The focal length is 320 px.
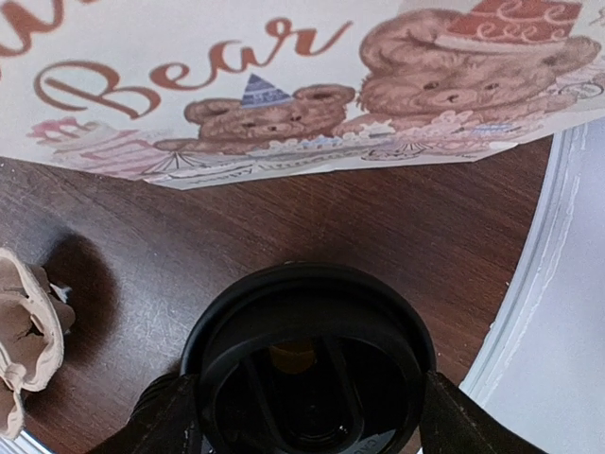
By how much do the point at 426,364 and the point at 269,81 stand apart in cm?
9.7

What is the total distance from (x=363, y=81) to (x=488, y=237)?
0.190 m

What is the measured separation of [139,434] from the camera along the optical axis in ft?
0.187

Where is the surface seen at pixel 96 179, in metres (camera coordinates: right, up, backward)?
(-0.160, 0.035, -0.206)

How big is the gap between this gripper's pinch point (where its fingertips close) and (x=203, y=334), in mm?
40

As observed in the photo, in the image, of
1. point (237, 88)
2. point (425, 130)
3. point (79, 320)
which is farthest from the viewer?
point (79, 320)

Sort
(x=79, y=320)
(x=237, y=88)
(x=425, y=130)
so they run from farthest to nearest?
(x=79, y=320)
(x=425, y=130)
(x=237, y=88)

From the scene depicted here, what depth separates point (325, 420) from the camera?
3.56 inches

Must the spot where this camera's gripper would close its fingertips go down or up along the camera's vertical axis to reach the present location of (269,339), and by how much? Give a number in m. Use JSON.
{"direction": "up", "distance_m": 0.025}

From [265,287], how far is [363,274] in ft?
0.098

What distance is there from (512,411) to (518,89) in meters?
0.262

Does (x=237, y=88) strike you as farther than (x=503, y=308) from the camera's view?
No

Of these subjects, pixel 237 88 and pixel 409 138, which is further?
pixel 409 138

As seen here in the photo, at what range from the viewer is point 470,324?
0.686 feet

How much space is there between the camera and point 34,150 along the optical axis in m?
0.064

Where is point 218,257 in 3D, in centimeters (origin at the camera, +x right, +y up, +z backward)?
(-5.9, -2.2, -20.7)

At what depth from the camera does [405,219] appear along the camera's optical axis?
208 mm

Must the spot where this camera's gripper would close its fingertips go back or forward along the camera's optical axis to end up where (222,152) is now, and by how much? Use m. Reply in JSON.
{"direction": "forward", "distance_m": 0.020}

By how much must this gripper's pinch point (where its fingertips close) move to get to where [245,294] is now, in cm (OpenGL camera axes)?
(-2.0, 3.3, -0.2)

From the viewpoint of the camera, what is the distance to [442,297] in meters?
0.209

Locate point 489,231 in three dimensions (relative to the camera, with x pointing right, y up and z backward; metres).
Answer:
(0.132, -0.005, -0.208)

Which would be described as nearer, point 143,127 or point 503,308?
point 143,127

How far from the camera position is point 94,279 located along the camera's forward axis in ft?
0.680

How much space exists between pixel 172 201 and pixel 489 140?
0.196 m

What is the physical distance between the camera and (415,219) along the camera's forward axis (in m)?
0.208

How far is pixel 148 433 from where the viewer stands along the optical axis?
0.192 feet

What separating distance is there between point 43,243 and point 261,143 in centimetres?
23.3
